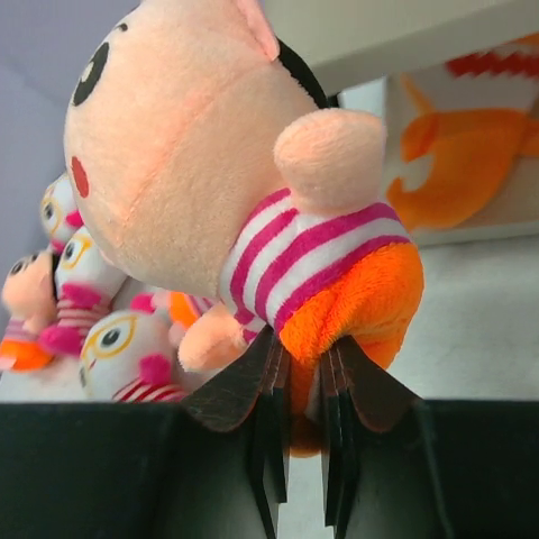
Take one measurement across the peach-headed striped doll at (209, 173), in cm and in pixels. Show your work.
Actual size ~ 13.5 cm
Endpoints: (92, 59), (396, 354)
Apparent size = sqrt((396 - 92)**2 + (354 - 59)**2) = 424 px
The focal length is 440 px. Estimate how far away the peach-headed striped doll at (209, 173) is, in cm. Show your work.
Distance from the camera = focal length * actual size / apparent size = 440 * 13.5 / 424 = 14.0 cm
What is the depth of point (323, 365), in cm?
10.5
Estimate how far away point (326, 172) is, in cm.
11.0
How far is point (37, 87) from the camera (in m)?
0.813
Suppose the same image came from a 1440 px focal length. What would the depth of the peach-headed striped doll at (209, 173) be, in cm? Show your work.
Distance from the camera = focal length * actual size / apparent size = 1440 * 13.5 / 424 = 45.8 cm
